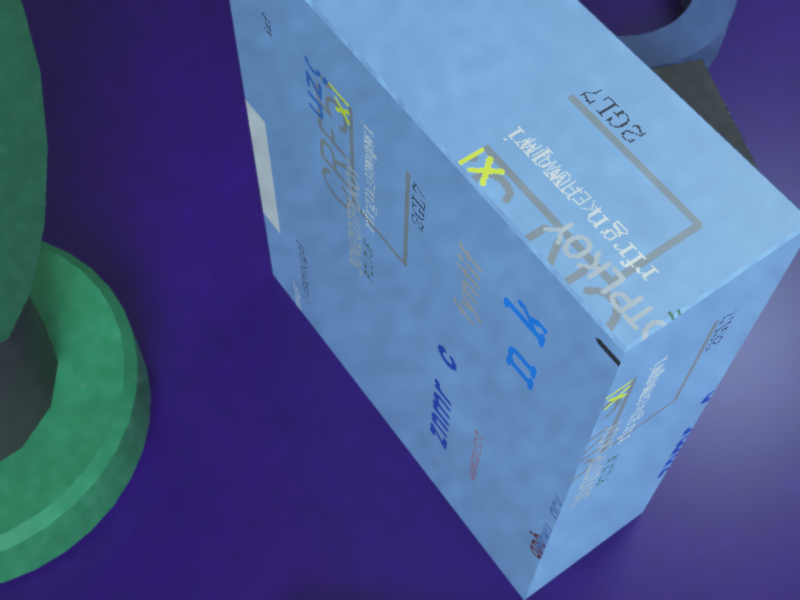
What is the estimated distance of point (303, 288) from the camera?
0.443 meters

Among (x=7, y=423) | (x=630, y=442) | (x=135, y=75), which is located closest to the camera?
(x=630, y=442)

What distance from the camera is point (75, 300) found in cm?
42.8

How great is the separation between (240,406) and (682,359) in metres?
0.214

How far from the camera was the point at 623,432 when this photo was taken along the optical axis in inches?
11.78

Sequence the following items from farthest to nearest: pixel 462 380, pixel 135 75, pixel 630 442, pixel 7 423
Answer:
pixel 135 75, pixel 7 423, pixel 462 380, pixel 630 442

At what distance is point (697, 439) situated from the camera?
441 mm

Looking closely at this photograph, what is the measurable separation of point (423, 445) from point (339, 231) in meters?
0.093

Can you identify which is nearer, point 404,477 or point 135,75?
point 404,477

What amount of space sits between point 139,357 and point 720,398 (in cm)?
22.4

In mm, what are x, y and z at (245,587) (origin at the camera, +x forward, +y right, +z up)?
(411, -55, -103)

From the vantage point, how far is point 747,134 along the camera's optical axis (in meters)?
0.514

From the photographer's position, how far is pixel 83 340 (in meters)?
0.419

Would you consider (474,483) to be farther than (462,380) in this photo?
Yes

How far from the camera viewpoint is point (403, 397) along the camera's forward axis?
40.4cm

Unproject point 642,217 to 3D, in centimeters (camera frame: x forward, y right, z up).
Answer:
(25.6, 5.4, 1.8)

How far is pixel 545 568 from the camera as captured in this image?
0.386m

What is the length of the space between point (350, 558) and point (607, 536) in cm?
9.4

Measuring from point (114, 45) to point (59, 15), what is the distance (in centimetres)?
3.3

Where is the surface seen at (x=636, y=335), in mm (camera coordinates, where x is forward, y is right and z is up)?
(241, 50, -7)

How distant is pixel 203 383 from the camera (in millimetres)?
450

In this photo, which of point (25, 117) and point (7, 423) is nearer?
point (25, 117)

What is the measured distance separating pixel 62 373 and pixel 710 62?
319mm
